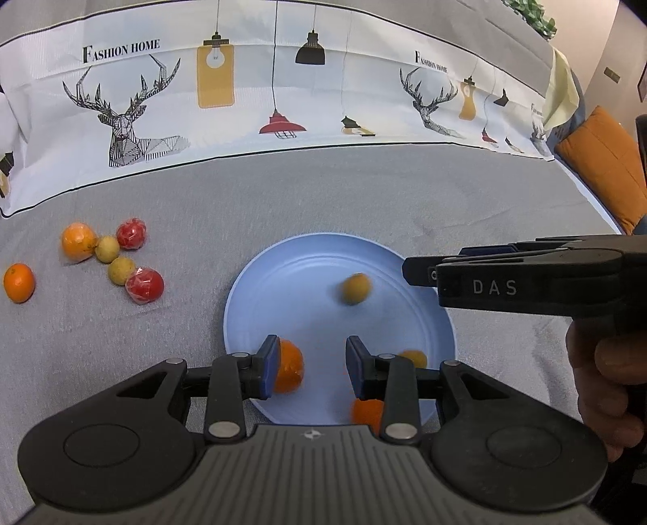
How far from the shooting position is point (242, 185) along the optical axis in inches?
13.85

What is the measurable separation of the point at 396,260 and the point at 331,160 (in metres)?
0.206

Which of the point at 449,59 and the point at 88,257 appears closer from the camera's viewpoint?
the point at 88,257

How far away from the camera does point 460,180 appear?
476 mm

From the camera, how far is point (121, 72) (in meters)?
0.312

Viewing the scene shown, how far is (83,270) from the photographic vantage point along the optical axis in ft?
0.766

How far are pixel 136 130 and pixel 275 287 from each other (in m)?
0.345

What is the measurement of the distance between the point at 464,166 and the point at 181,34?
0.565 metres

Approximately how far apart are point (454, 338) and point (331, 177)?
26.3cm

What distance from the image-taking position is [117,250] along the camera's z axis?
24.6 cm

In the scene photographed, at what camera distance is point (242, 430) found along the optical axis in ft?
0.200

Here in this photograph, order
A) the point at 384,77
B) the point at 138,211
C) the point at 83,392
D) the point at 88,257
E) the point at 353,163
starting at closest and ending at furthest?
1. the point at 83,392
2. the point at 88,257
3. the point at 138,211
4. the point at 353,163
5. the point at 384,77

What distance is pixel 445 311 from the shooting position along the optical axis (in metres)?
0.264

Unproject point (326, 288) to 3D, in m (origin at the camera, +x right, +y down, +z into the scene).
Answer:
(0.010, 0.017, 0.280)

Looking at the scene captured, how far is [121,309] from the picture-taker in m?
0.225

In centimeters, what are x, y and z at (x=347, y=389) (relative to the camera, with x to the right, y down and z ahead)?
(2.6, 9.5, 22.5)

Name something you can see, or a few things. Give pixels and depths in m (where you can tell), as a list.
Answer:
- blurred yellow fruit (355, 288): 0.268 m
- small yellow fruit (415, 358)
- orange cushion (607, 170)
- printed white cloth (283, 93): 0.457 m
- light blue plate (307, 275): 0.284 m

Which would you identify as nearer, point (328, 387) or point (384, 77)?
point (328, 387)
